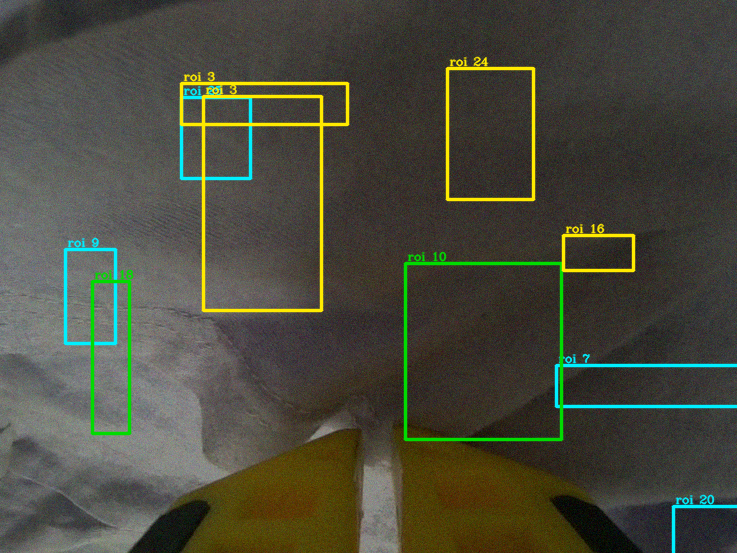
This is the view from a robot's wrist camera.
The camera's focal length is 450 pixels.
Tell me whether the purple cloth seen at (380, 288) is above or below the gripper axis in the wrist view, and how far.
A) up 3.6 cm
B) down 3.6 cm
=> A
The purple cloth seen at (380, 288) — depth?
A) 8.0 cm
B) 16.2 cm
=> A
